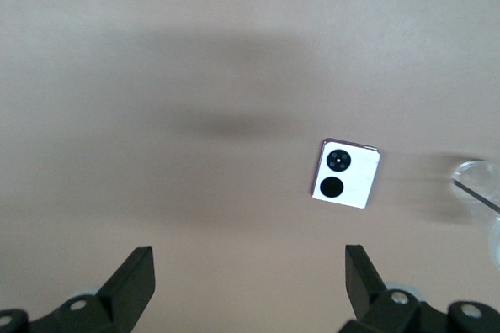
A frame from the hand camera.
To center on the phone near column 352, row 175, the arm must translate right.
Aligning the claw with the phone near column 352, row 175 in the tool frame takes 0.122m to the right and 0.030m down.
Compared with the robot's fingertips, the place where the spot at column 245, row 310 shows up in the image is lower.
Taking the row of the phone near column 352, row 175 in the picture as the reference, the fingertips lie below it.
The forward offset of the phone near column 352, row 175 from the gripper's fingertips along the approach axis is 0.271m.
